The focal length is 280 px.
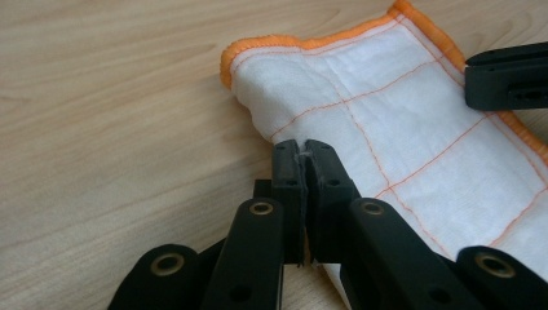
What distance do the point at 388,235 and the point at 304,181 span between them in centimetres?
3.2

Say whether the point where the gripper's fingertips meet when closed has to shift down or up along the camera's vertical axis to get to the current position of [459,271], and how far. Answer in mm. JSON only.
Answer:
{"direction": "down", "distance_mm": 17}

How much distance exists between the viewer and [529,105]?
0.137 m

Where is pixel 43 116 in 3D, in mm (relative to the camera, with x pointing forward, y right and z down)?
(122, -102, -17)

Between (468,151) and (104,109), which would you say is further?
(468,151)

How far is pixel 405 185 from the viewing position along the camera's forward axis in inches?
5.10

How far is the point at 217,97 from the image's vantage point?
14.5 cm

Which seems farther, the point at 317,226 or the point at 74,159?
the point at 74,159

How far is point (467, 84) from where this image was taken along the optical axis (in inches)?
6.35

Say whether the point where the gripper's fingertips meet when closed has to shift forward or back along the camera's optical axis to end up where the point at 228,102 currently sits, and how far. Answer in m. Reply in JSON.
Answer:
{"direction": "forward", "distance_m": 0.031}

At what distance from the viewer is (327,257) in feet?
0.262

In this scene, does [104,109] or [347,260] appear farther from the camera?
[104,109]

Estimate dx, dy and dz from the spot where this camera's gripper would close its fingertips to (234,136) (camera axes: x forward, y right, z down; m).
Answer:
(0.023, -0.029, -0.017)

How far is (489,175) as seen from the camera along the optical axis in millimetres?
150

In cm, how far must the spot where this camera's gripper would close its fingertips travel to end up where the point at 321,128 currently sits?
2.1

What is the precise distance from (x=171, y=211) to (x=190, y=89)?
0.209 feet

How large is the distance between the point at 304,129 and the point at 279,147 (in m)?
0.017

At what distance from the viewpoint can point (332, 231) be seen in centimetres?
7.8

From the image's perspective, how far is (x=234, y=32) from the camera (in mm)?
169

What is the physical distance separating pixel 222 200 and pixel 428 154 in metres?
0.108

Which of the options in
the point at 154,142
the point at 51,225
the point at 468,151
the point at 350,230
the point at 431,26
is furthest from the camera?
the point at 431,26

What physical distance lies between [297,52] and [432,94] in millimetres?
87

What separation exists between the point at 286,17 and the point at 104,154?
0.453ft

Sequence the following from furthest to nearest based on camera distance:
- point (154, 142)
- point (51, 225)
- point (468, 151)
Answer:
point (468, 151)
point (154, 142)
point (51, 225)

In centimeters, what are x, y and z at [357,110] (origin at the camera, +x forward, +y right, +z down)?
(14.4, 4.3, -2.3)

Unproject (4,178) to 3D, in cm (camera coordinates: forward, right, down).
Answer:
(10.8, -10.4, 0.9)

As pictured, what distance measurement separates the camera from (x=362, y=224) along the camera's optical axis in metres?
0.066
